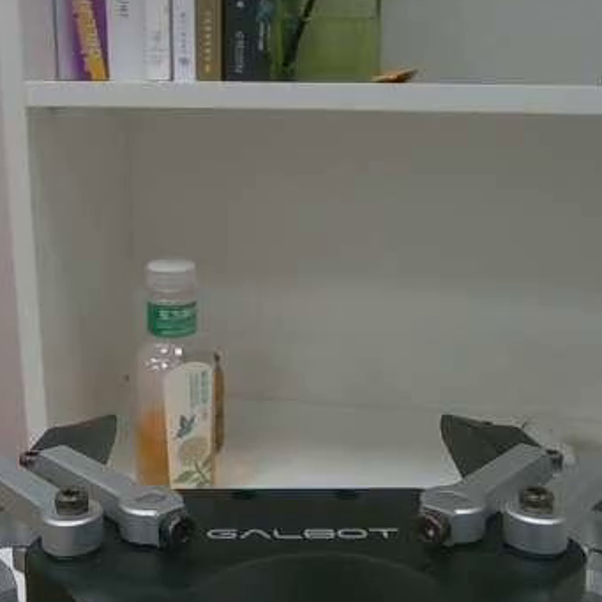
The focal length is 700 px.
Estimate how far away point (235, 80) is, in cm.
52.9
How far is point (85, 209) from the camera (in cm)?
62.9
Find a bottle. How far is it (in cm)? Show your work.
Pixel: (173, 373)
Edges: (136, 374), (211, 372)
Span in the image = √((211 − 136)² + (374 − 372)²) = 75 px
Actual span ≈ 6.2 cm
Depth = focal length × actual span ÷ span in the image = 700 × 6.2 ÷ 75 = 57.9 cm
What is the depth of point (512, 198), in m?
0.70
